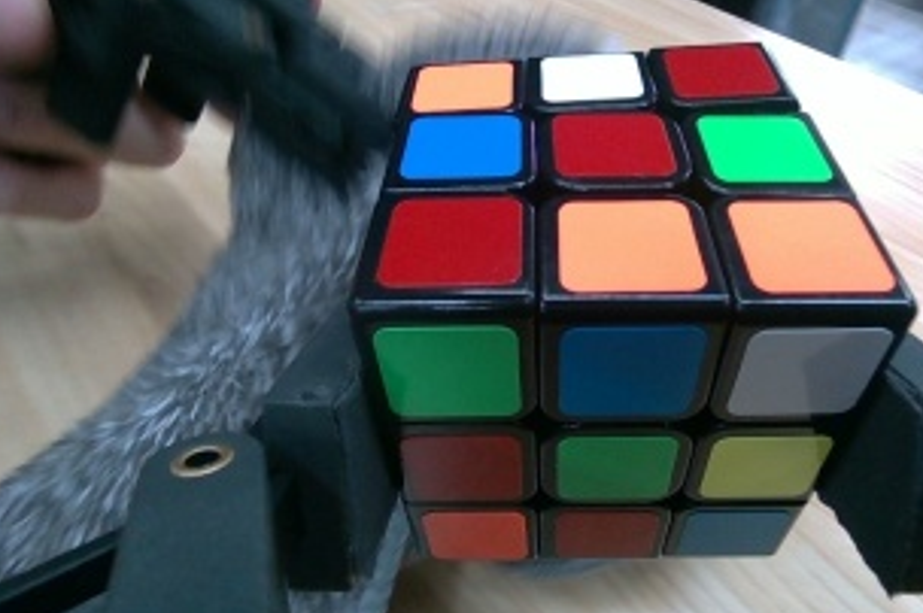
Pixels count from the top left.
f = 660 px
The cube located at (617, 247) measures 55 mm across.
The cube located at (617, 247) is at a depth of 69 mm.
